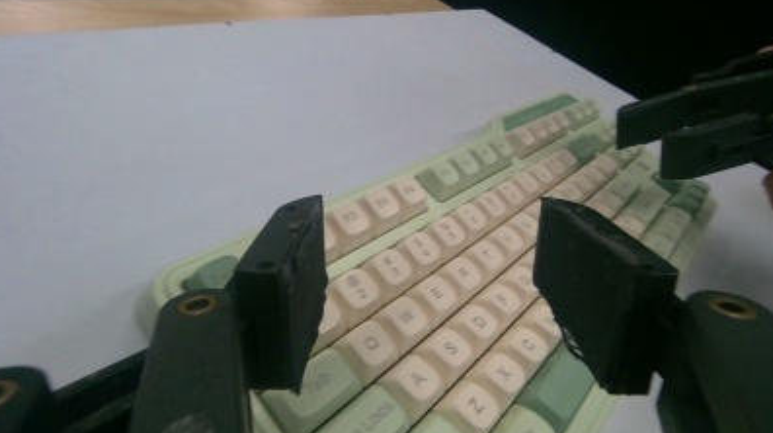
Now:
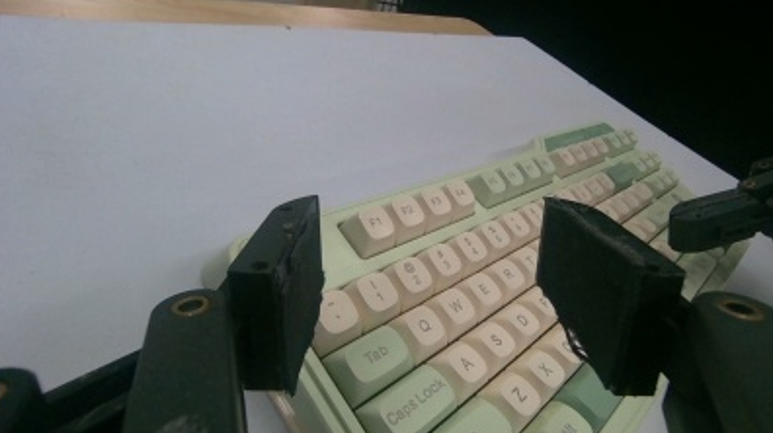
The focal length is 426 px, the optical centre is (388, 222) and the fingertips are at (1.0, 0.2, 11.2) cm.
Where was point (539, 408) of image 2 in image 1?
[499, 416]
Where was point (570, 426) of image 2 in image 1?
[532, 432]
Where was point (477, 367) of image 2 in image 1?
[429, 382]
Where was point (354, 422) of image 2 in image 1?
out of view
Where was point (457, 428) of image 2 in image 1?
out of view
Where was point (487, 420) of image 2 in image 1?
out of view
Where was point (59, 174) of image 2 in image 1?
out of view
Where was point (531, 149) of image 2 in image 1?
[489, 130]
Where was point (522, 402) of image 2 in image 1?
[478, 414]
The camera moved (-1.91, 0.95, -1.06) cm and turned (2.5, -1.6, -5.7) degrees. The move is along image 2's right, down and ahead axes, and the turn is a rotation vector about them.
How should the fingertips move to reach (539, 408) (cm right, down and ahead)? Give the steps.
In image 1: (499, 416)
Lens distortion: small
With the camera's turn undone = (499, 416) rotated by (-2.5, 1.6, 5.7) degrees = (493, 451)
Shift in x = 493 - 539 = -46 px
Pixels from centre = 493 - 388 = 105 px
Depth = (focal length · move right - pixels from centre · move ahead) / shift = (426 · (-1.91) - 105 · (-1.06)) / (-46) = (-813.66 - (-111.3)) / (-46) = -702.36 / (-46) = 15.3 cm
Right of the camera = (x - centre x) · depth / focal length = (539 - 388) · 15.3 / 426 = 5.4 cm
Down from the camera = (y - centre y) · depth / focal length = (408 - 222) · 15.3 / 426 = 6.7 cm
From the fingertips = (right, down, depth) - fingertips = (5.4, 6.7, 15.3) - (1.0, 0.2, 11.2) = (4.4, 6.5, 4.1) cm
Between the fingers? no
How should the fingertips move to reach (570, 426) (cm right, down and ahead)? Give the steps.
In image 1: (532, 432)
Lens distortion: small
With the camera's turn undone = (532, 432) rotated by (-2.5, 1.6, 5.7) degrees = (526, 472)
Shift in y = 472 - 426 = 46 px
Pixels from centre = 472 - 222 = 250 px
Depth = (focal length · move down - pixels from centre · move ahead) / shift = (426 · 0.95 - 250 · (-1.06)) / 46 = (404.7 - (-265)) / 46 = 669.7 / 46 = 14.6 cm
Right of the camera = (x - centre x) · depth / focal length = (570 - 388) · 14.6 / 426 = 6.2 cm
Down from the camera = (y - centre y) · depth / focal length = (426 - 222) · 14.6 / 426 = 7.0 cm
From the fingertips = (right, down, depth) - fingertips = (6.2, 7.0, 14.6) - (1.0, 0.2, 11.2) = (5.2, 6.8, 3.4) cm
Between the fingers? no
